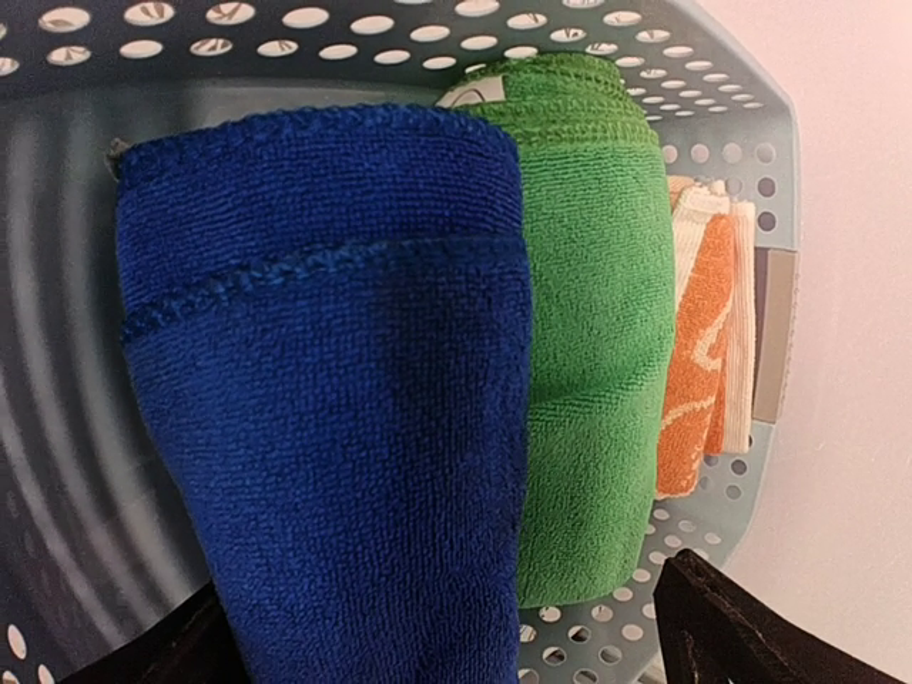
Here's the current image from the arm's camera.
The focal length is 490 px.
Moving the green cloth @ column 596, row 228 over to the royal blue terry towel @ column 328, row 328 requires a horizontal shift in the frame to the left.
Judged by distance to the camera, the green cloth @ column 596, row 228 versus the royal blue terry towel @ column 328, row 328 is farther.
